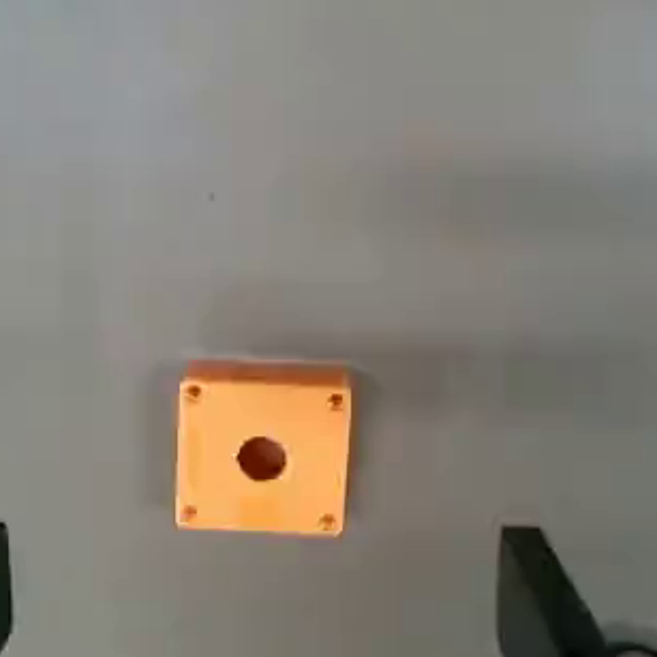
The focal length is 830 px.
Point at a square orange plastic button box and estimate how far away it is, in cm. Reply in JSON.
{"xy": [264, 429], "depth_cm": 37.2}
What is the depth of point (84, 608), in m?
0.421
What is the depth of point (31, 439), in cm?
40.6
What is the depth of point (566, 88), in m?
0.379
